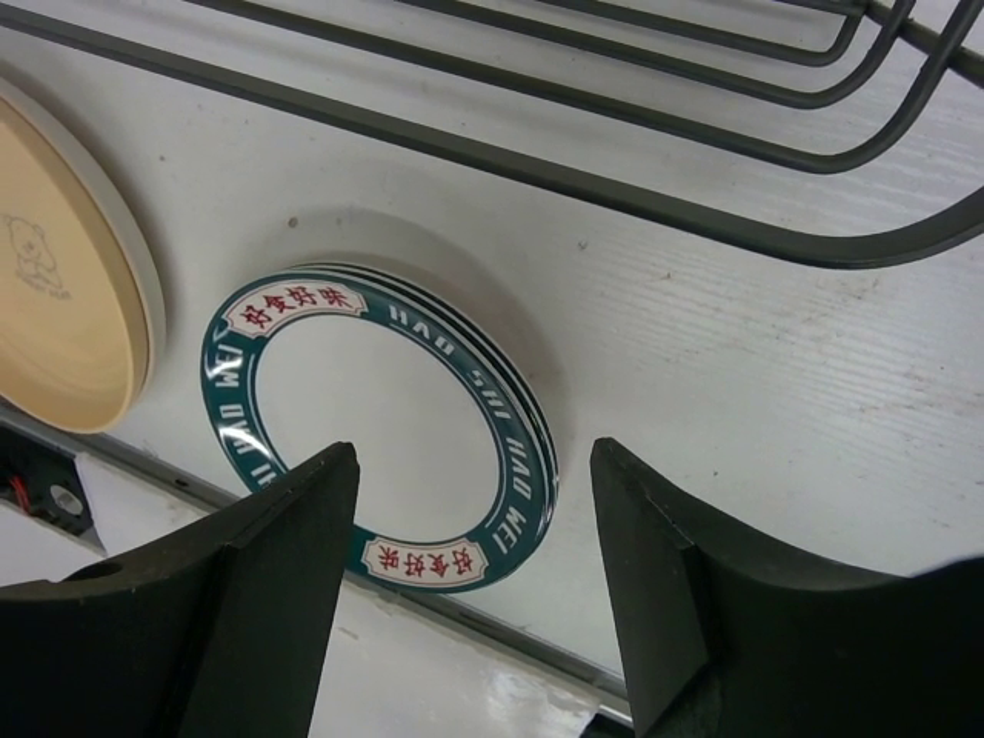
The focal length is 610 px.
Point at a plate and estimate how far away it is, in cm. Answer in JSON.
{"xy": [408, 372], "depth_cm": 26.8}
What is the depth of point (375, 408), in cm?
28.7
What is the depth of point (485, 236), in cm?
23.2
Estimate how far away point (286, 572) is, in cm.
9.8
